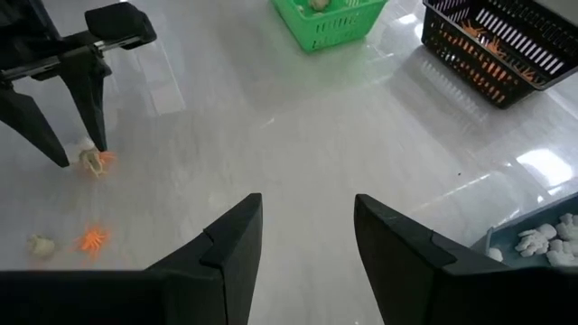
how far away is the spot at pixel (307,156) from the camera in this shot
Round it.

The depth is 29 centimetres.

how far away is the spot at pixel (221,290) from the camera in this shot
Round it.

The depth is 6 centimetres.

how far away is the spot at pixel (140,160) from the camera in this shot
Round it.

The depth is 29 centimetres.

how far away is the spot at pixel (256,310) from the camera in this shot
Round it.

The depth is 22 centimetres.

how far away is the spot at pixel (373,185) from the camera in this shot
Round it.

The depth is 28 centimetres.

how far away is the spot at pixel (467,197) from the camera in this shot
Round it.

The depth is 27 centimetres.

Range to the spot at pixel (247,208)? Round it.

That's 9 centimetres.

